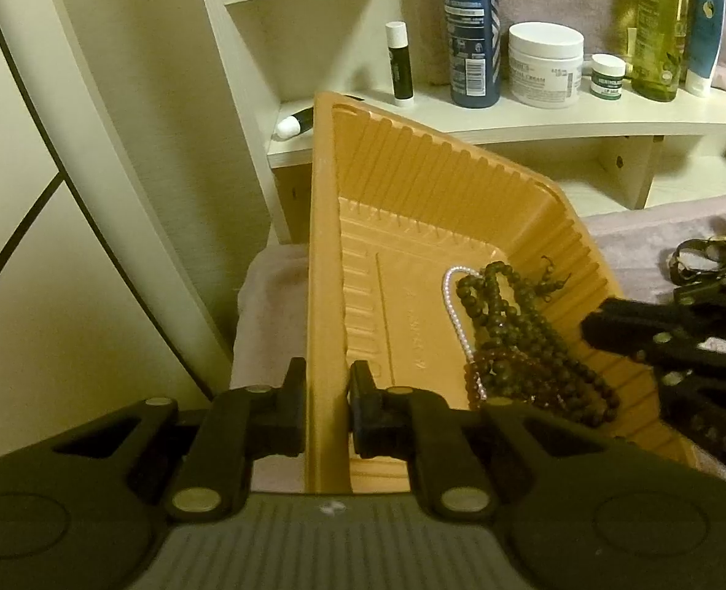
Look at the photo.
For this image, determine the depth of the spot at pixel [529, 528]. About 0.055 m.
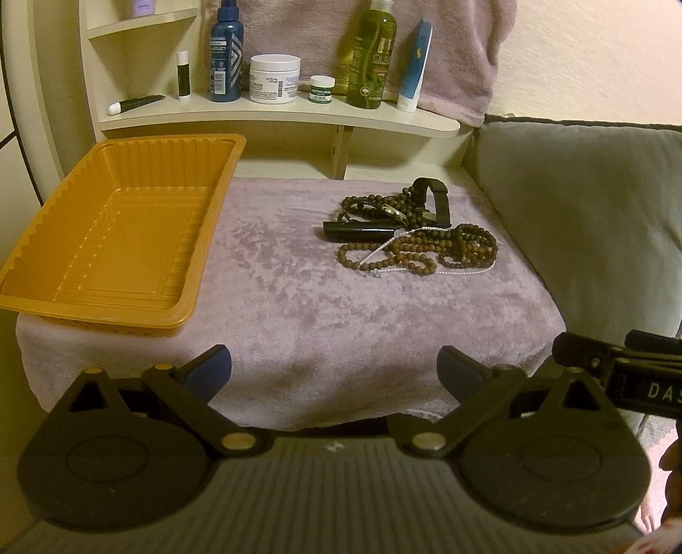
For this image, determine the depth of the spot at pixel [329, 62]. About 0.369 m.
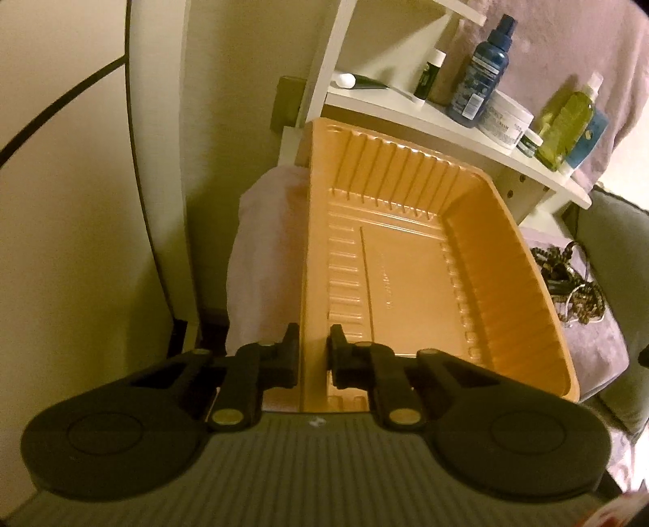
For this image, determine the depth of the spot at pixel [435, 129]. About 0.279 m.
